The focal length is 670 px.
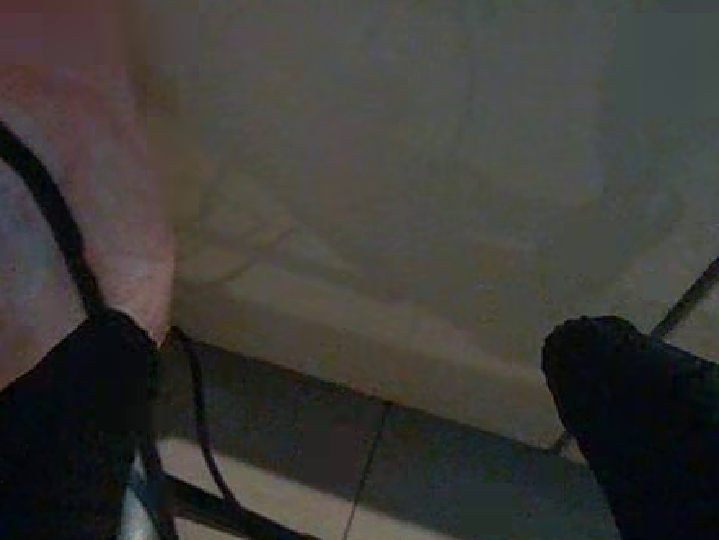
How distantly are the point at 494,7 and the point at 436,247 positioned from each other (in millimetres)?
140

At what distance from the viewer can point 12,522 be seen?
0.061 meters

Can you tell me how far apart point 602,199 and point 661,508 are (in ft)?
0.604

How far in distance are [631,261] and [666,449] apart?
209 mm

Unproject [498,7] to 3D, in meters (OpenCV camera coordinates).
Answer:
(0.038, -0.071, 0.186)

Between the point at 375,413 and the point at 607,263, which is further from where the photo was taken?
the point at 375,413

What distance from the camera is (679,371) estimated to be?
0.263 ft

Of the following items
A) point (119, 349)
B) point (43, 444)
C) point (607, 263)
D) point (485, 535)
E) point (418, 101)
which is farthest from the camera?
point (485, 535)

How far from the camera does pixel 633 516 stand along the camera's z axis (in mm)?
80

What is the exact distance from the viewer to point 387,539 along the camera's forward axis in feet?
1.881

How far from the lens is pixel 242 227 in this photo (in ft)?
1.200

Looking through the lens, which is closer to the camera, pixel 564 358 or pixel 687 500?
pixel 687 500

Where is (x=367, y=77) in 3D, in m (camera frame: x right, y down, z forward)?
(0.002, -0.064, 0.226)

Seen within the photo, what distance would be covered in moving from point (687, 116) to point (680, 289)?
100 millimetres

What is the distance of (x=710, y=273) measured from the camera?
10.23 inches

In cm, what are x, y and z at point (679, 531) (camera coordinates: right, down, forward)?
(3.4, 2.8, 7.1)

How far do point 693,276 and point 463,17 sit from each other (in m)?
0.144

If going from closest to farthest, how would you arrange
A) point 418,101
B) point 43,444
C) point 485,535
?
point 43,444 → point 418,101 → point 485,535

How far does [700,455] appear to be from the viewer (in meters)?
0.070

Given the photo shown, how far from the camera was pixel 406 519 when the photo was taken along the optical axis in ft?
1.897

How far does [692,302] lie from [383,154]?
0.142 m

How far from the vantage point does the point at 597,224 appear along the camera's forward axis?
0.256 meters

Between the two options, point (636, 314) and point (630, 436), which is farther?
point (636, 314)
